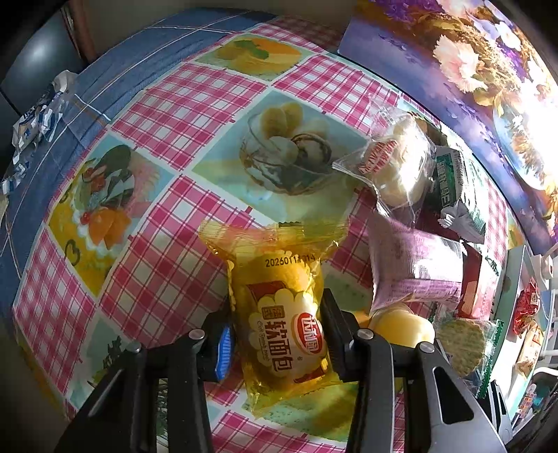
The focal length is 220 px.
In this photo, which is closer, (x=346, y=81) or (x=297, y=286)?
(x=297, y=286)

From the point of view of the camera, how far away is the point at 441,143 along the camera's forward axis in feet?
0.60

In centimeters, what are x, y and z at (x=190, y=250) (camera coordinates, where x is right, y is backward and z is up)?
(-5.9, -13.6, -0.7)

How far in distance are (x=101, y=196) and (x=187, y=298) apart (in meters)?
0.12

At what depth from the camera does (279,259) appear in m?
0.10

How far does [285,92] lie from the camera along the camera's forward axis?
0.582 ft

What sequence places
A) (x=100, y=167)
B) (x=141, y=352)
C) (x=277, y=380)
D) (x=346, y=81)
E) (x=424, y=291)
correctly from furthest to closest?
1. (x=346, y=81)
2. (x=100, y=167)
3. (x=424, y=291)
4. (x=277, y=380)
5. (x=141, y=352)

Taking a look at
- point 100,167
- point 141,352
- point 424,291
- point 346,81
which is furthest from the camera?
point 346,81

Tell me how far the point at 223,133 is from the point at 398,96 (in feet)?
0.77

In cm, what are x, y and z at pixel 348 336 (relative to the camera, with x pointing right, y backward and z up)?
(2.7, -7.4, -3.8)

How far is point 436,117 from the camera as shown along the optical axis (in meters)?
0.20

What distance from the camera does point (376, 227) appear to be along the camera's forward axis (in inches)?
4.97

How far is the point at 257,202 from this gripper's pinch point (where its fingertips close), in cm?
6.4

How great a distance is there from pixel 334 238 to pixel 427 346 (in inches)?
2.68

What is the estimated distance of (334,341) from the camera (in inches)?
3.04

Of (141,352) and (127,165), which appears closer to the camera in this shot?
(141,352)

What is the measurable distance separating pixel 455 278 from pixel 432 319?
0.05m

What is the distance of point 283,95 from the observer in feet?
0.58

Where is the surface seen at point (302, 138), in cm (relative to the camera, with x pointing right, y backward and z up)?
(2.0, -16.5, 8.5)

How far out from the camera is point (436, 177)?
0.14 metres

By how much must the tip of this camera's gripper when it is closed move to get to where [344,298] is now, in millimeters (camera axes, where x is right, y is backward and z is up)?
(46, -8, -6)

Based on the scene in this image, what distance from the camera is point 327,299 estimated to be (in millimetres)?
100

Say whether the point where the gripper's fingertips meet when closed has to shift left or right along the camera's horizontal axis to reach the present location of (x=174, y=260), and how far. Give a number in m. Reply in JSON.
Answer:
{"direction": "left", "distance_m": 0.070}

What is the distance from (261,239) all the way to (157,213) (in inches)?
3.60

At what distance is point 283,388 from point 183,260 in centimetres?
10.0

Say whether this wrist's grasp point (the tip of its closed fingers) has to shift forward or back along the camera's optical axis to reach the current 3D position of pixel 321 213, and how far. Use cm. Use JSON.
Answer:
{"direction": "forward", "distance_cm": 2.0}

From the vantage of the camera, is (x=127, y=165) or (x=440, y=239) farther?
(x=127, y=165)
